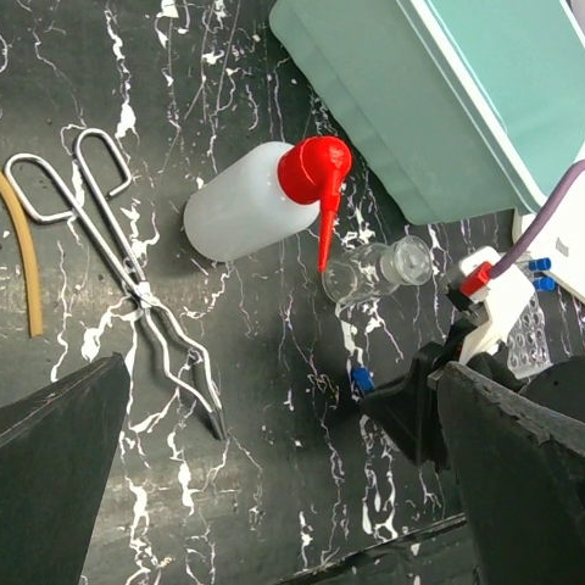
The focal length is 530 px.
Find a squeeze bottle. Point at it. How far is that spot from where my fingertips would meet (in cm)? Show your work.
Where the fingertips would meet: pixel (278, 360), depth ≈ 14.9 cm
Squeeze bottle: pixel (262, 201), depth ≈ 31.3 cm
Ahead = object depth - fingertip depth = 31.3 - 14.9 = 16.4 cm
Right of the fingertips ≈ -1.2 cm
Down from the fingertips ≈ -7.5 cm
Straight-line distance = √(ahead² + right² + down²) = √(16.4² + (-1.2)² + (-7.5)²) = 18.1 cm
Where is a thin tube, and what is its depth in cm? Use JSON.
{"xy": [510, 261], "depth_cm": 32.8}
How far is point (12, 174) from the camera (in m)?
0.33
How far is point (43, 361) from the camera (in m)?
0.33
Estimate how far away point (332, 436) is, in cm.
44.1
